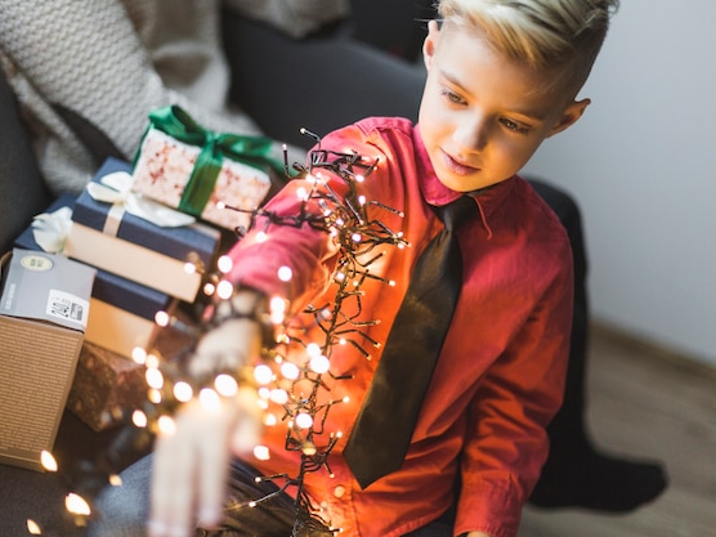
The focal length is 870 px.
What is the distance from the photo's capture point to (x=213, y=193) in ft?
3.95

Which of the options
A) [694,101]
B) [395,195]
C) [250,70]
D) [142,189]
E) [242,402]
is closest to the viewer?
[242,402]

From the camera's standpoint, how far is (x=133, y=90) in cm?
132

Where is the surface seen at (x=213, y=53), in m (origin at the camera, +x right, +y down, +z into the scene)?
(-0.27, -0.40, 1.61)

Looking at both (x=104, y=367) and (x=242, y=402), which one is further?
(x=104, y=367)

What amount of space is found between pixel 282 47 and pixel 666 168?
1.06 metres

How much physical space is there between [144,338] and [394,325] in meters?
0.37

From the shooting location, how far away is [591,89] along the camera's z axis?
2.08m

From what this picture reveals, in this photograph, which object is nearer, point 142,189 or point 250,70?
point 142,189

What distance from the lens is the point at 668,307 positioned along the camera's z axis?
2.34 meters

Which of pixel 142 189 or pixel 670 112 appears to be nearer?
pixel 142 189

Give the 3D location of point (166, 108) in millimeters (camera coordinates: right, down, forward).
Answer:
(-264, -221, 1196)

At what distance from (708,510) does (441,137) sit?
1.51 meters

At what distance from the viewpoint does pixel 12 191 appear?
1.20m

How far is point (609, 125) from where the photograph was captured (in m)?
2.16

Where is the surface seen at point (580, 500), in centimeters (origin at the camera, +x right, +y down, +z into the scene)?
(42, 43, 162)

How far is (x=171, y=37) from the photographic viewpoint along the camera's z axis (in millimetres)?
1530

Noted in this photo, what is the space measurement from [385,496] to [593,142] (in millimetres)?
1374

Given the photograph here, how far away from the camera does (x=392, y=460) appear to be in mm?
1057

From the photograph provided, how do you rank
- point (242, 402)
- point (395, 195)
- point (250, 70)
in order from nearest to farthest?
point (242, 402) < point (395, 195) < point (250, 70)

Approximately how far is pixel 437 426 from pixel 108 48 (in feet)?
2.41

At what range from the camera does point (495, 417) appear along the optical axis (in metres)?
1.16

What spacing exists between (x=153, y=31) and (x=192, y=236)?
483mm
